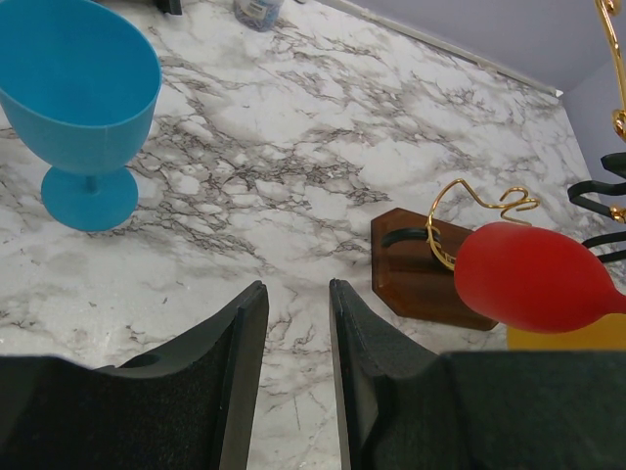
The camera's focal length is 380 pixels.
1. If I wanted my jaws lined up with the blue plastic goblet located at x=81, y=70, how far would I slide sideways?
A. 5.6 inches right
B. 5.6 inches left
B.
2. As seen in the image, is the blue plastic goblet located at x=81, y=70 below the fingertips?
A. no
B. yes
A.
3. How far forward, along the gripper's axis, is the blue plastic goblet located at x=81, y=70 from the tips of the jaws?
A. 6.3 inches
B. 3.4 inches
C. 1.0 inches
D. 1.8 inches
A.
